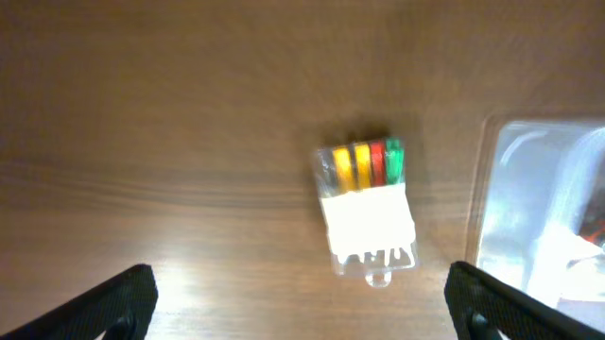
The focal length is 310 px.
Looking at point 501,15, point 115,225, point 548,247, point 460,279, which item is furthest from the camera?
point 115,225

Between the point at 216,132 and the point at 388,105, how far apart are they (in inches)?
5.79

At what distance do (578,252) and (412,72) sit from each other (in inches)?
8.62

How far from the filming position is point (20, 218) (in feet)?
1.002

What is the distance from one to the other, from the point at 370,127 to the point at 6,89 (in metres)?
0.321

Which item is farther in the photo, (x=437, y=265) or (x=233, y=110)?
(x=437, y=265)

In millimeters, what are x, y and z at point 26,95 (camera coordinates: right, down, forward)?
(-247, -67, 270)

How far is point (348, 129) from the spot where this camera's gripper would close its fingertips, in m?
0.178

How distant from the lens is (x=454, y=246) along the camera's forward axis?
276 mm

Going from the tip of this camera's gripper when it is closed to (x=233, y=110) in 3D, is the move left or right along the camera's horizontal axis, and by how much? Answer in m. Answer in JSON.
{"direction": "left", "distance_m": 0.059}

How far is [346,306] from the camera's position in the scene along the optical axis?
302 millimetres

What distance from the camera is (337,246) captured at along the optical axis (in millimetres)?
248

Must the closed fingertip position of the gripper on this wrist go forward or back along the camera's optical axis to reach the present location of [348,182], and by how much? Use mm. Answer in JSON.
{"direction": "forward", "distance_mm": 153}

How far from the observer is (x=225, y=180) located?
0.276 metres

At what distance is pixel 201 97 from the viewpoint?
0.846 feet

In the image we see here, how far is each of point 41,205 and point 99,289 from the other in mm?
307

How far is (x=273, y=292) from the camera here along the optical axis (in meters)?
0.305

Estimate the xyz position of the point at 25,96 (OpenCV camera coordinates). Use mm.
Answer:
(-249, -66, 270)

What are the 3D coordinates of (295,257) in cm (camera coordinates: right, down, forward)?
(-0.9, 8.2, 29.2)

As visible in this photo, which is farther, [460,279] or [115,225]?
[115,225]

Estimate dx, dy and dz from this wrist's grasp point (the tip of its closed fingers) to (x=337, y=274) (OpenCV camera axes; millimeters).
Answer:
(33, 65, 198)

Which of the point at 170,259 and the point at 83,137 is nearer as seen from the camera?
the point at 83,137

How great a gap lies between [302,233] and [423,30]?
0.195m

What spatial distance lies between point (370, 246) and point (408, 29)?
0.170 meters

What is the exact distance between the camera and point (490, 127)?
0.246 metres

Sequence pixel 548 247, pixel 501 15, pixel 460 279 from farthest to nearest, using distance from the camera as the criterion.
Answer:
pixel 548 247
pixel 501 15
pixel 460 279

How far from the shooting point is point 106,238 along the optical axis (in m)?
0.303
